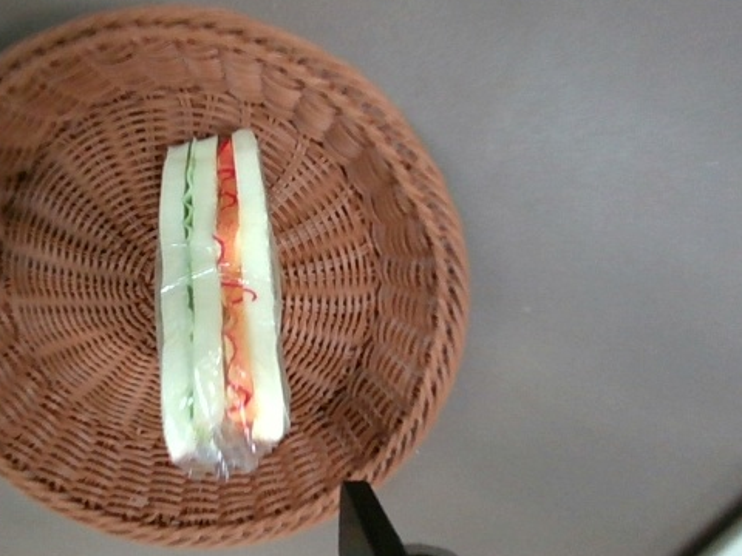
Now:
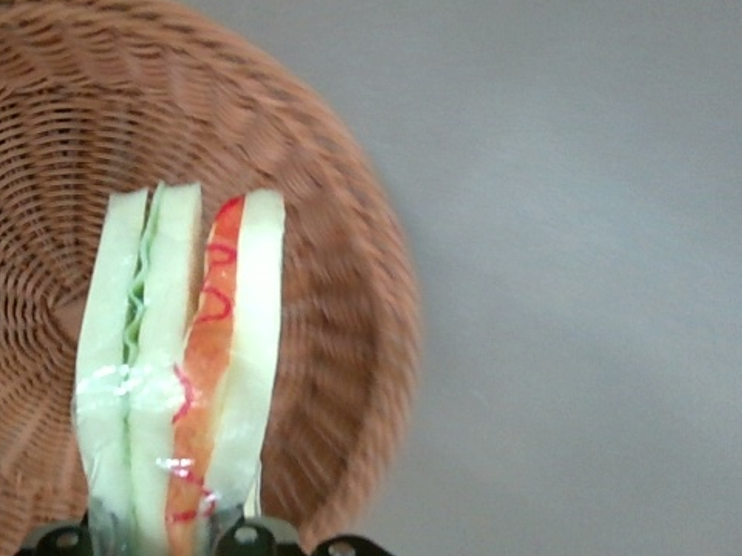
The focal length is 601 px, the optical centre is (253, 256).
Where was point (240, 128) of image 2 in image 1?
[290, 106]
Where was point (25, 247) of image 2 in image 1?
[121, 235]
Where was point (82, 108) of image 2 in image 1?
[153, 109]
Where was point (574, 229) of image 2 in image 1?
[593, 151]
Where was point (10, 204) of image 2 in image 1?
[103, 200]
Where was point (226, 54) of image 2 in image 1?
[274, 47]
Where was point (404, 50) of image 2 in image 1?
[421, 16]
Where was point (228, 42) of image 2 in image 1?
[274, 37]
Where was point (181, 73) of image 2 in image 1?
[236, 67]
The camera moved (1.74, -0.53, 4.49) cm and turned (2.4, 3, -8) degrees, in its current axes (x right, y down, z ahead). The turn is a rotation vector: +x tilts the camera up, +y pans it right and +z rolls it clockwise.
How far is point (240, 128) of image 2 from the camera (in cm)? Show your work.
Same point in image 1: (290, 106)
Lens distortion: small
Without the rotation = (290, 106) rotated by (-2.4, -3, 8) degrees = (277, 137)
Disparity in x = 277 - 240 = 37 px
Pixels from centre = 277 - 253 = 24 px
Depth = (focal length * move right - pixels from centre * move ahead) / disparity = (601 * 1.74 - 24 * 4.49) / 37 = (1045.74 - 107.76) / 37 = 937.98 / 37 = 25.4 cm
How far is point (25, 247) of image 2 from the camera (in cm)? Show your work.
Same point in image 1: (121, 235)
Lens distortion: small
Without the rotation = (121, 235) rotated by (-2.4, -3, 8) degrees = (90, 239)
Disparity in x = 90 - 25 = 65 px
Pixels from centre = 90 - 253 = -163 px
Depth = (focal length * move right - pixels from centre * move ahead) / disparity = (601 * 1.74 - (-163) * 4.49) / 65 = (1045.74 - (-731.87)) / 65 = 1777.61 / 65 = 27.3 cm
